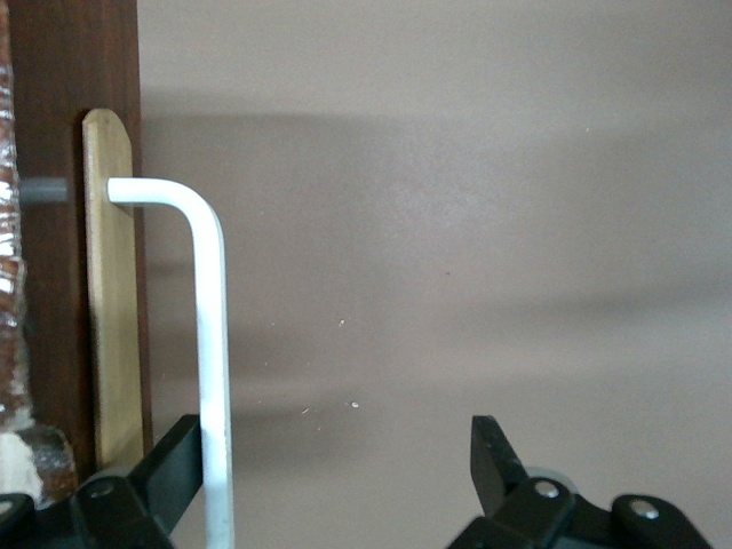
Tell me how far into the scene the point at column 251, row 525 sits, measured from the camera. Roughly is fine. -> 28cm or so.
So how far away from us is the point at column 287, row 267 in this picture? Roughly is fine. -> That's 28cm.
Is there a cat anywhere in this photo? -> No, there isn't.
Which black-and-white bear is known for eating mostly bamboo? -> The giant panda
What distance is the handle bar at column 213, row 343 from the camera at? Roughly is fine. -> About 13cm.
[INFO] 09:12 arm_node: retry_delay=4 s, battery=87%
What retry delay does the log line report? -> The log line reports a retry delay of 4 s.
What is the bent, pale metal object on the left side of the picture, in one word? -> Handle
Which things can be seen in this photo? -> A metal handle, a light wooden strip, dark brown wood, a plain greyish surface and black gripper fingers.
